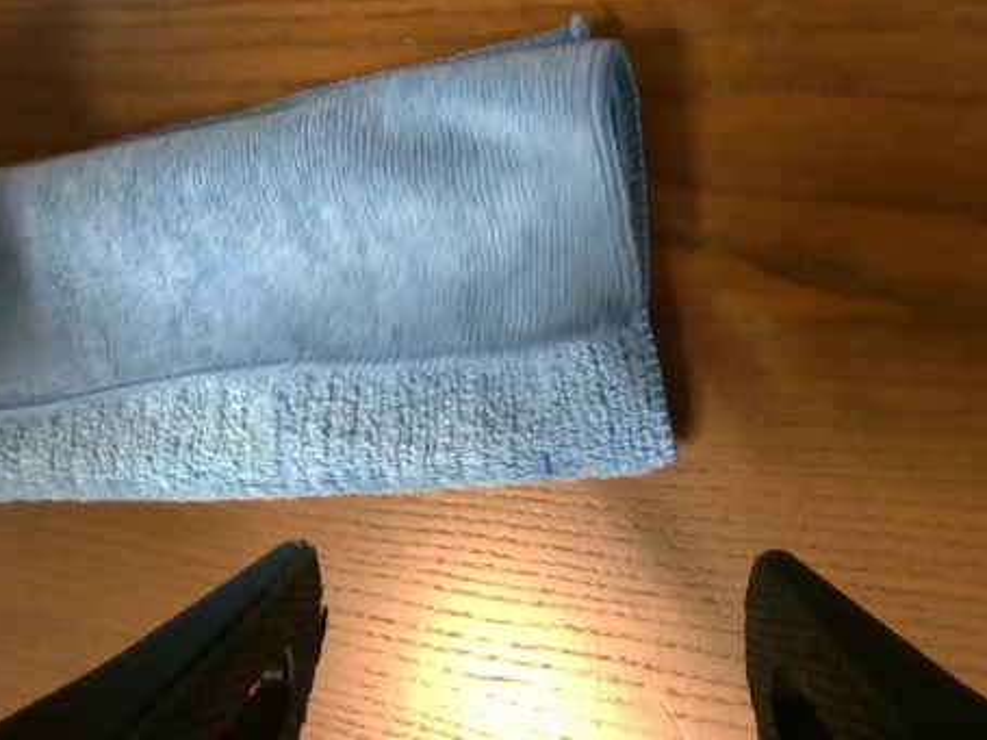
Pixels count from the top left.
### Gripper needs to face the cloth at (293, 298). What's the shift across and up/down?
Move 0.063 meters left and 0.006 meters up.

### Project the fingertip-to-cloth vector onto the approach axis: how long is it?
About 0.100 meters along the axis.

